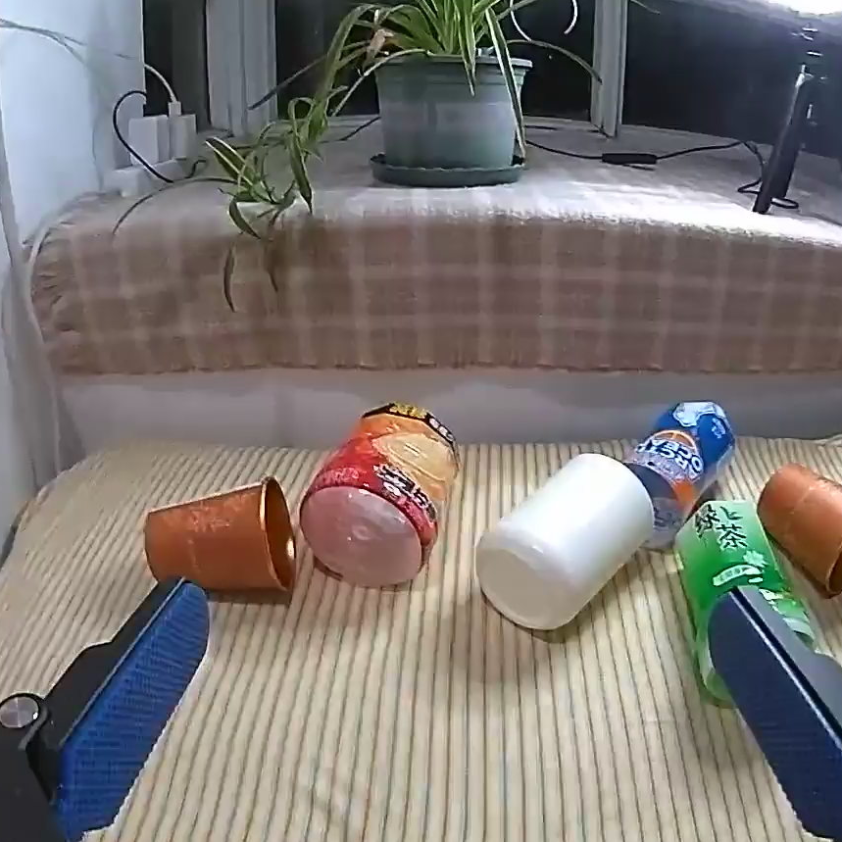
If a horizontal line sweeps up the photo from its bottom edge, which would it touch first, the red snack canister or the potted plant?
the red snack canister
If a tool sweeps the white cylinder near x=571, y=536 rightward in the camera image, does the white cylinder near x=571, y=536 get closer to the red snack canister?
no
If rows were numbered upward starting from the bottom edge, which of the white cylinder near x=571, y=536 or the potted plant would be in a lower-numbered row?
the white cylinder
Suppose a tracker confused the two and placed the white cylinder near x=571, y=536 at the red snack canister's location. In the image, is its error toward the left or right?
left
